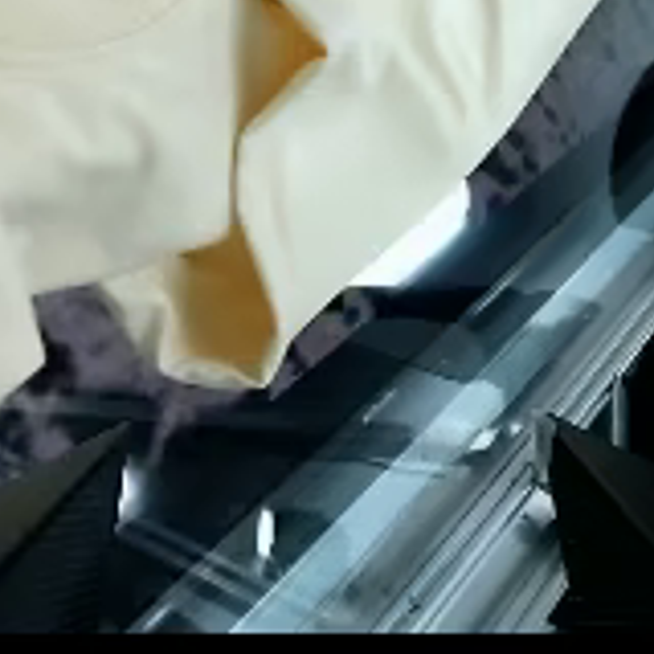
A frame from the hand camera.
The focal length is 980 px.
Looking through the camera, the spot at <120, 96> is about 10 inches away.
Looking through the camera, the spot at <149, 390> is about 15 inches away.
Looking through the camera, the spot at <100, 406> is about 14 inches away.
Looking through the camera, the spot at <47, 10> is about 10 inches away.
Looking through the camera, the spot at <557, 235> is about 25 inches away.
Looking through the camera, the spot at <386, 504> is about 20 inches away.
